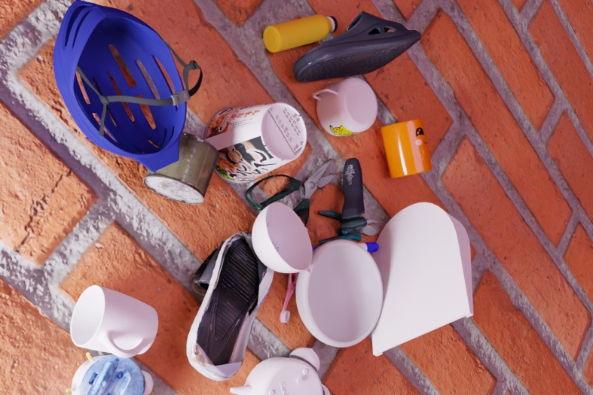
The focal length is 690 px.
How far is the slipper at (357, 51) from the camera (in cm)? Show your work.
Edge pixels: (294, 75), (420, 34)
True size across the view: about 23.0 cm
Size in the image = sqrt((420 - 294)^2 + (75 - 34)^2) = 133 px
Depth = focal length * true size / size in the image = 690 * 23.0 / 133 = 119.3 cm
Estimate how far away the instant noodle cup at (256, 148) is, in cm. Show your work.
Edge pixels: (205, 139), (307, 139)
True size across the view: about 15.4 cm
Size in the image = 307 - 205 = 102 px
Depth = focal length * true size / size in the image = 690 * 15.4 / 102 = 104.2 cm
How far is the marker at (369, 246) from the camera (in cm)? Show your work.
Edge pixels: (313, 247), (379, 247)
True size across the view: about 11.6 cm
Size in the image = 379 - 313 = 66 px
Depth = focal length * true size / size in the image = 690 * 11.6 / 66 = 121.3 cm
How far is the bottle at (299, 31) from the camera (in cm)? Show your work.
Edge pixels: (263, 42), (337, 22)
True size across the view: about 12.9 cm
Size in the image = sqrt((337 - 263)^2 + (42 - 22)^2) = 77 px
Depth = focal length * true size / size in the image = 690 * 12.9 / 77 = 115.6 cm
